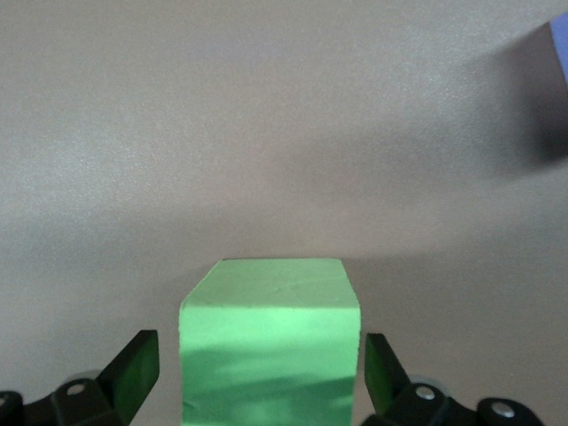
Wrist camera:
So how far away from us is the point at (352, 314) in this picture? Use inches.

4.3 inches

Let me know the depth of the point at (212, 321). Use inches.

4.4 inches

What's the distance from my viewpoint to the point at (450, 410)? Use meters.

0.100 meters

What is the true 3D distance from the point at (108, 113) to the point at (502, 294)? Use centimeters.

20.6 centimeters

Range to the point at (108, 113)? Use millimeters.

163 millimeters

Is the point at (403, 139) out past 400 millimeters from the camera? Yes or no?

no

